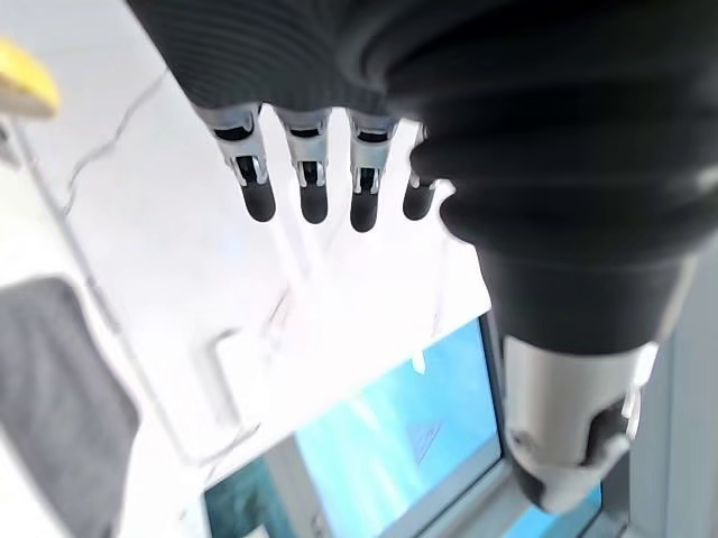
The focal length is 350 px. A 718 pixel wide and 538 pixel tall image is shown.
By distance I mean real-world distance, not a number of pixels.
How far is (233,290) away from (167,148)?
0.993 ft

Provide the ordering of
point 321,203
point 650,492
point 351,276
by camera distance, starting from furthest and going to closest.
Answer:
1. point 650,492
2. point 351,276
3. point 321,203

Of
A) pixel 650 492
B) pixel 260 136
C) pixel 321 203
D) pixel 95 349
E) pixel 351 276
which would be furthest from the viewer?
pixel 650 492

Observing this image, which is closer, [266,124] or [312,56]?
[312,56]

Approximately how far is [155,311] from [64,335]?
1.144ft

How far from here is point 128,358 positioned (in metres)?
0.640

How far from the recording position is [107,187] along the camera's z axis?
2.044 feet

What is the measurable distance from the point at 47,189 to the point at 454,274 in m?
0.977

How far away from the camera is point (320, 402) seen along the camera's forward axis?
91.6cm

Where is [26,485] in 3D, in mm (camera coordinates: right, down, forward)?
(-202, 119, 205)

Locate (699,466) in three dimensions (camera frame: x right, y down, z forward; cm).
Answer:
(166.0, 87.9, 165.3)

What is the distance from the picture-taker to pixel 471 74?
50 millimetres

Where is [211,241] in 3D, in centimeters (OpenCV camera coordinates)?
(-31.5, -9.8, 72.4)

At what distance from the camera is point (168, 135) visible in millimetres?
659

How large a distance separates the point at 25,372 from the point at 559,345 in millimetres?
347

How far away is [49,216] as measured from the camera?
54.4 centimetres

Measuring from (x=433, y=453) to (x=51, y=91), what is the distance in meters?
1.992

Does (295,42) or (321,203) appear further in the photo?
(321,203)

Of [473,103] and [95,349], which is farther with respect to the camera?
[95,349]

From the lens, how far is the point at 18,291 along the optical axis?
0.998 ft

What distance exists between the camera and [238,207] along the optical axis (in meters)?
0.743

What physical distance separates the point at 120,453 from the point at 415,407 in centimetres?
154.1

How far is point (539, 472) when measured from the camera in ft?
0.237
